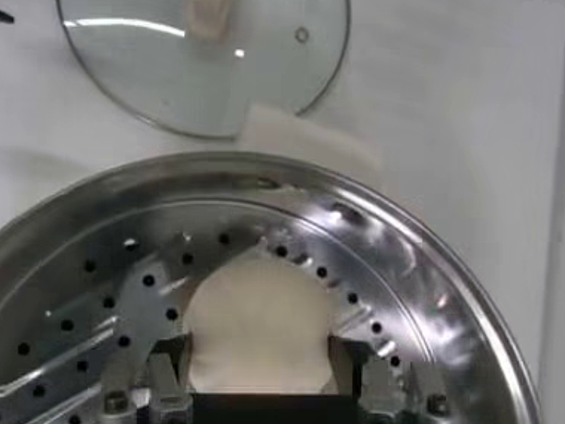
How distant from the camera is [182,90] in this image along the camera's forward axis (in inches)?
17.41

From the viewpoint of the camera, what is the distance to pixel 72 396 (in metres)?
0.242

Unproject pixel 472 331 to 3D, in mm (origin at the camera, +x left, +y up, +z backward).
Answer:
(-90, -57, -238)

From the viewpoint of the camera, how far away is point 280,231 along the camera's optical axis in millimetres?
286

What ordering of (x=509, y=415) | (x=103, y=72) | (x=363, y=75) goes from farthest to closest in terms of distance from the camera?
(x=363, y=75) > (x=103, y=72) > (x=509, y=415)

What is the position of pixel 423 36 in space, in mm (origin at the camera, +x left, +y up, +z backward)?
(-144, 181, -527)

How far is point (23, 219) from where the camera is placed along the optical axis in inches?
7.44

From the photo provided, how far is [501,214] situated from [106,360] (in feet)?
1.366

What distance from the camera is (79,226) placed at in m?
0.235

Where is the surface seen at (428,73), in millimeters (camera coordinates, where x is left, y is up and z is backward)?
(-148, 141, -520)

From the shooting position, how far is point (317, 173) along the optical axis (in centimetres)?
23.1

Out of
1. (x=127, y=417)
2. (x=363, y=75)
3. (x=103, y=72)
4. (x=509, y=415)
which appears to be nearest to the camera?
(x=127, y=417)

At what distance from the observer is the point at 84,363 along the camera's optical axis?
0.826 ft

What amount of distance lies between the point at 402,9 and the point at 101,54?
0.308m

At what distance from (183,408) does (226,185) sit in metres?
0.128

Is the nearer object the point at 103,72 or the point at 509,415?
the point at 509,415

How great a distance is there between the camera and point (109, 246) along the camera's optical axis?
0.844 ft

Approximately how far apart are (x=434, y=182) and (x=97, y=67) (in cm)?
33.8

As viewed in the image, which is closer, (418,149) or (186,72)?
(186,72)

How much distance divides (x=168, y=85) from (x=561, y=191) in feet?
1.362

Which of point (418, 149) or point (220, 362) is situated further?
point (418, 149)

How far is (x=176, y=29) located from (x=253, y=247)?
0.883 feet

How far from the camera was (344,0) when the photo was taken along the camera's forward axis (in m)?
0.502
